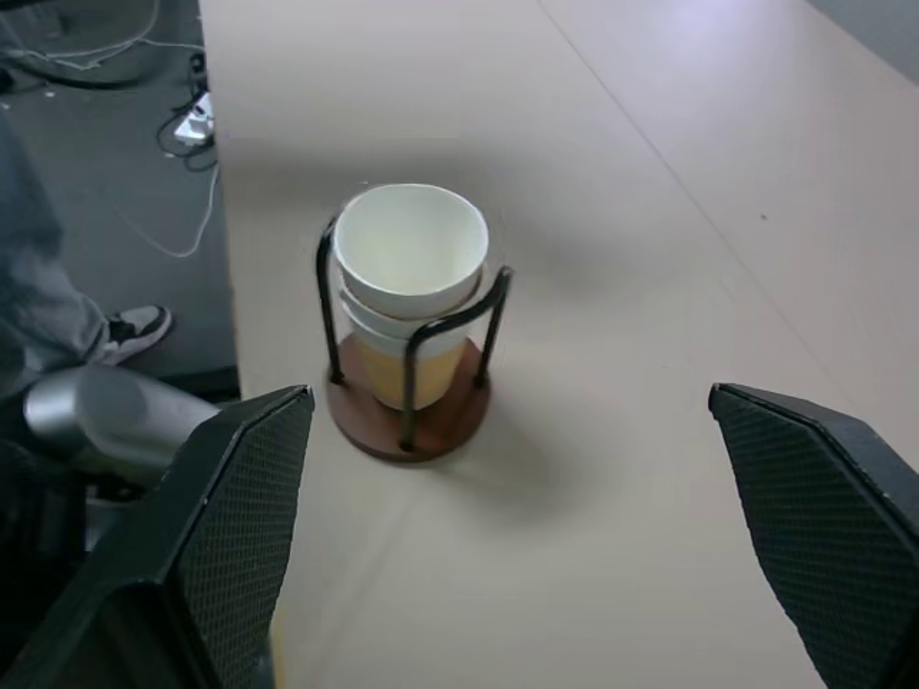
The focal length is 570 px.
Operator: Is the holder or is the cup at 409,250 the farther one from the camera? Use a full sentence.
Robot: Of the holder and the cup at 409,250, the more distant from the viewpoint is the holder.
Operator: Does a 10 cm opening suffice to grasp the cup at 409,250 across its width? (Y/N)
Robot: Y
